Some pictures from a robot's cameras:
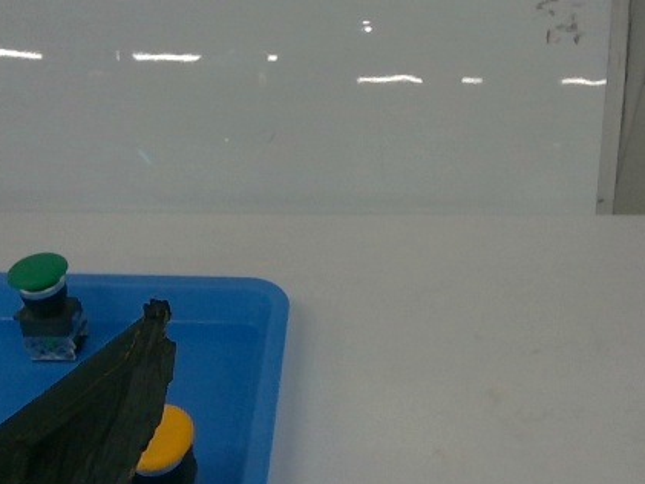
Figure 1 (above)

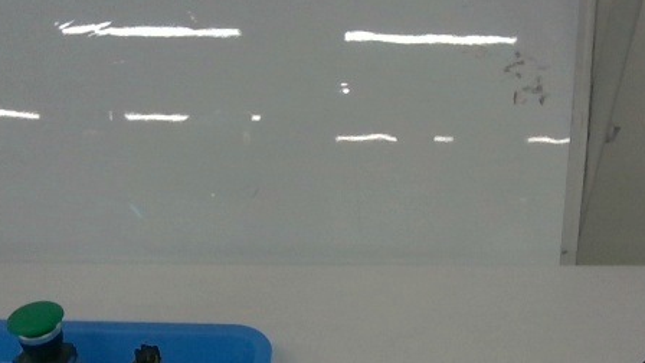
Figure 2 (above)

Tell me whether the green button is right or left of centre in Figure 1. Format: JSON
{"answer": "left"}

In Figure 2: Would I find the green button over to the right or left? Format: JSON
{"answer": "left"}

